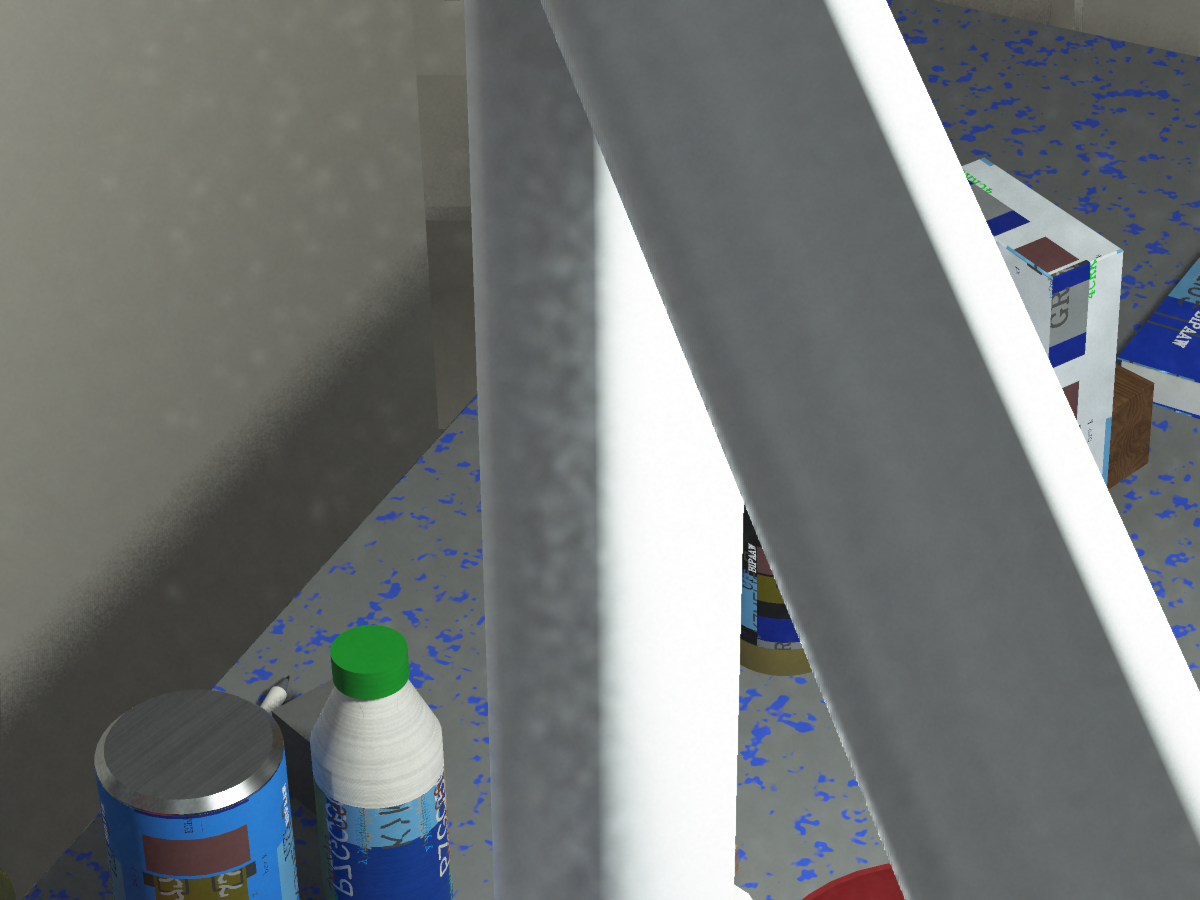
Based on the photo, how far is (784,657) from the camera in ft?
5.295

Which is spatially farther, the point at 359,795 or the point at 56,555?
the point at 56,555

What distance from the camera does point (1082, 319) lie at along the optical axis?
157.9 centimetres

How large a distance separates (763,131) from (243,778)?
0.638 metres

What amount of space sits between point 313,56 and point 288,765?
0.754m

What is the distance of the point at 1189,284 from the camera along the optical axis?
5.994ft

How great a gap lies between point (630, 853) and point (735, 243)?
32.6 centimetres

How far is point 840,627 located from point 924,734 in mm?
34

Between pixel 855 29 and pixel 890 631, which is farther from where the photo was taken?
pixel 855 29

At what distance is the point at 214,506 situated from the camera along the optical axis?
88.04 inches

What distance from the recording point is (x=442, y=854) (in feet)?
4.788

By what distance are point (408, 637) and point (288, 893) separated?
0.220 metres

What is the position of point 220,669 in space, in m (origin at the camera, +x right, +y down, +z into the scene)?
(-0.239, 0.138, 2.297)

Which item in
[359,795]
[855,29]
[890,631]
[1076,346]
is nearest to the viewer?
[890,631]

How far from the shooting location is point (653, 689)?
1.059 metres

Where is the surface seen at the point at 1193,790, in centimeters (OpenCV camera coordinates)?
(12.4, 7.1, 76.3)

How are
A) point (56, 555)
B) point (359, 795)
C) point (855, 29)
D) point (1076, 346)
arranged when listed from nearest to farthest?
point (855, 29)
point (359, 795)
point (1076, 346)
point (56, 555)

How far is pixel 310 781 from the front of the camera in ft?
5.063

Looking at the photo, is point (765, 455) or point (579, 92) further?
point (579, 92)

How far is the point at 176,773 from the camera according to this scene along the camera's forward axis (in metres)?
1.409

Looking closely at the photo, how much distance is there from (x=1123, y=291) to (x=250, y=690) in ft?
1.711

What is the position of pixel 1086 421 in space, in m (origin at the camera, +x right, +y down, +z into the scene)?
(0.215, -0.013, 1.615)

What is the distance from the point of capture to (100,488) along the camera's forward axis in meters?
2.105
